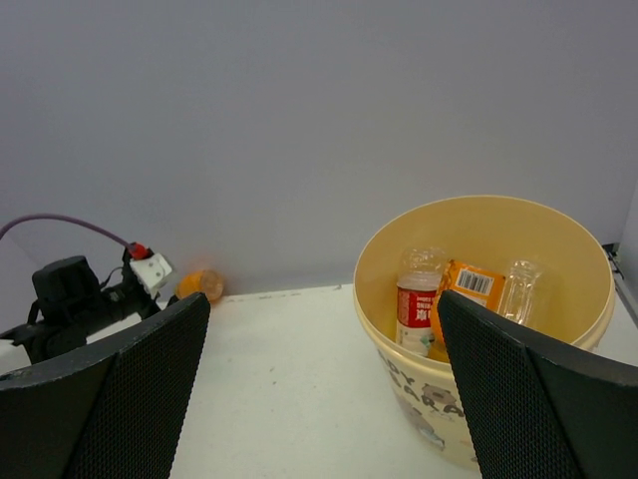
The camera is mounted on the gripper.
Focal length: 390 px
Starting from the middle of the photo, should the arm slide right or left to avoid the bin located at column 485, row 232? left
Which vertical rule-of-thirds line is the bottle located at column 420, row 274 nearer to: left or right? right
